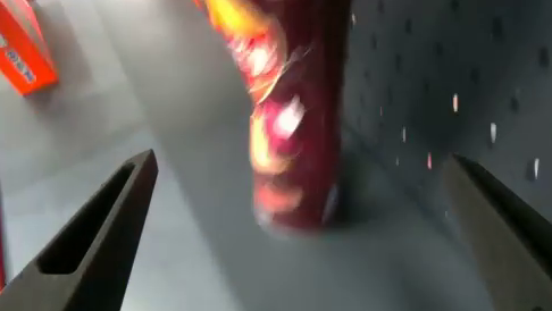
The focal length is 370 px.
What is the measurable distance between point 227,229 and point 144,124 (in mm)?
141

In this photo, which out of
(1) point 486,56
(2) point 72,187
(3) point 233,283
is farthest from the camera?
(2) point 72,187

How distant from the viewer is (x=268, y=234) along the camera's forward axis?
0.280 metres

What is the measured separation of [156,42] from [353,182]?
11.00 inches

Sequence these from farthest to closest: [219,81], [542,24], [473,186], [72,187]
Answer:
[219,81]
[72,187]
[542,24]
[473,186]

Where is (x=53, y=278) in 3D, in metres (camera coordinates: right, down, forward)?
(-0.044, 0.025, 0.073)

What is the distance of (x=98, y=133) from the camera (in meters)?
0.350

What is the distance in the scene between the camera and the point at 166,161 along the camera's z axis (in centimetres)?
32.6

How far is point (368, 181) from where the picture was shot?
0.989 feet

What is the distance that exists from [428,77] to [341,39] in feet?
0.268

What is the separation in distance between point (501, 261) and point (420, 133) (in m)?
0.164

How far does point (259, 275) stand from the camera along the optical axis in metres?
0.261

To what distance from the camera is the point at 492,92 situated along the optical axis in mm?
179

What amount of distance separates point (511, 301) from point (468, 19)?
0.137 m

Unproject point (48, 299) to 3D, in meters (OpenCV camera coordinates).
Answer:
(-0.043, 0.027, 0.069)

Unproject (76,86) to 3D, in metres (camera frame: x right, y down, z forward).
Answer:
(-0.206, -0.071, 0.388)

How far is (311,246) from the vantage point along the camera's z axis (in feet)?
0.893

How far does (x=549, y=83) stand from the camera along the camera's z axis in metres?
0.151

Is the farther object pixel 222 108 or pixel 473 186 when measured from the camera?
pixel 222 108

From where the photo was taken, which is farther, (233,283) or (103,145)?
(103,145)

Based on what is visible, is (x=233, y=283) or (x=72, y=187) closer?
(x=233, y=283)

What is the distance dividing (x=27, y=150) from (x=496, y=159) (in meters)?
0.373

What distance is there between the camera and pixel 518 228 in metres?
0.089
